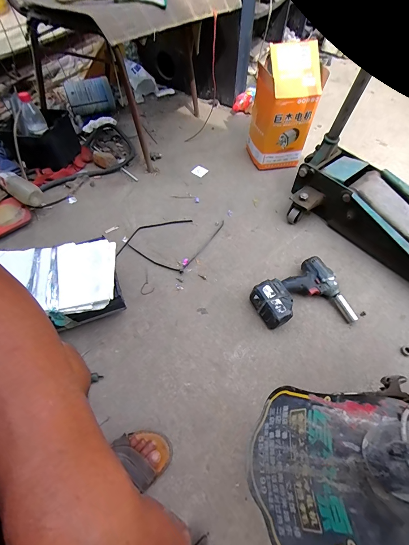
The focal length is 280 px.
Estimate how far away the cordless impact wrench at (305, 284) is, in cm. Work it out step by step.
Edges: (263, 322), (338, 284)
Real span parallel to the image plane ≈ 22.2 cm
Span in the image = sqrt((338 - 263)^2 + (322 - 284)^2) = 84 px
Distance from the camera = focal length * real span / span in the image = 280 * 22.2 / 84 = 74.0 cm
